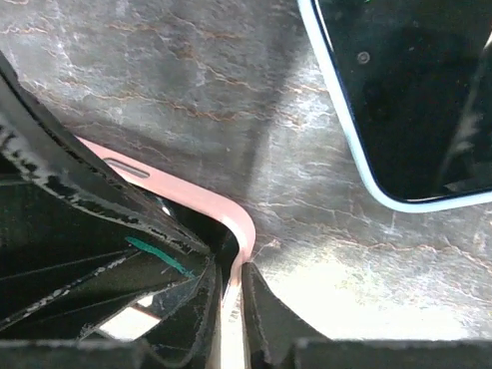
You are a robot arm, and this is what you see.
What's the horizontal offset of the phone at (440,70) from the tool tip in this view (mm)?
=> right 47
